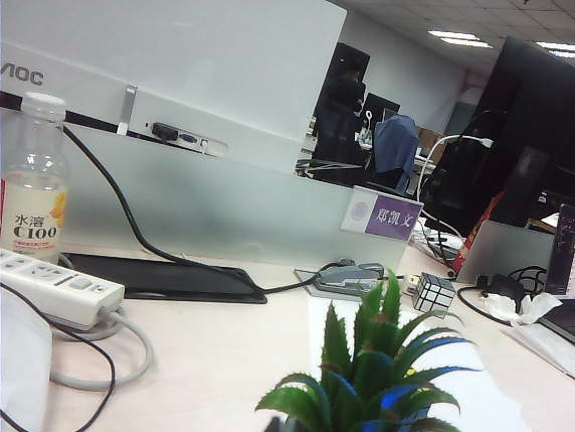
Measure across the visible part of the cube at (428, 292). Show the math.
Real size ~ 6.2 cm
Endpoints: (417, 289), (450, 300)
Size in pixels = sqrt((450 - 417)**2 + (300 - 289)**2) = 35 px
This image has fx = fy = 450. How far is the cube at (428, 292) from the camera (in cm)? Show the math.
Distance = focal length * real size / size in pixels = 450 * 6.2 / 35 = 79.7 cm
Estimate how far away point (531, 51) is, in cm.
115.5
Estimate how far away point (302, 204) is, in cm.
80.1
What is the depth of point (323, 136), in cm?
234.3
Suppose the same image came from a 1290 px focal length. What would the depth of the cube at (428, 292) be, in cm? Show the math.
Distance = focal length * real size / size in pixels = 1290 * 6.2 / 35 = 228.5 cm
